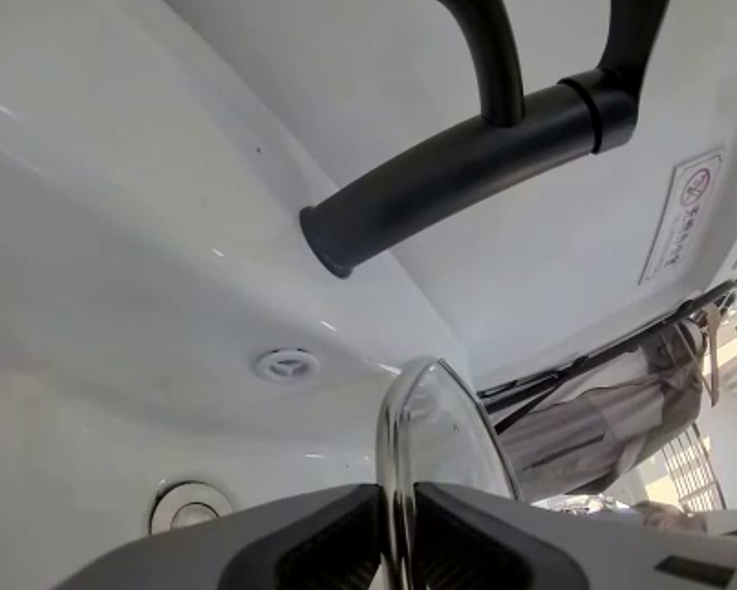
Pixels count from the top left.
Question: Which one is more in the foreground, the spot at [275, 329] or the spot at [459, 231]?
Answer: spot at [275, 329]

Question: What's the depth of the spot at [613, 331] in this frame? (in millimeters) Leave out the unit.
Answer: 468

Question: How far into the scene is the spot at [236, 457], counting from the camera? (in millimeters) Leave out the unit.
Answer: 159

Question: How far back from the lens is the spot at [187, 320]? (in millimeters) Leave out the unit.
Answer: 91

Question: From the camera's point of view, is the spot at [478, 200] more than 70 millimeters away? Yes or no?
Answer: yes

